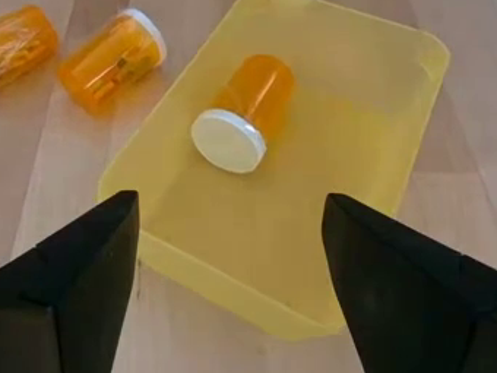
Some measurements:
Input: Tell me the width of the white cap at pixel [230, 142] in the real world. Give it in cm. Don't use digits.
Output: four centimetres
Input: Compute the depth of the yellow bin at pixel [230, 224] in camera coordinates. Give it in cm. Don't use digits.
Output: twenty-eight centimetres
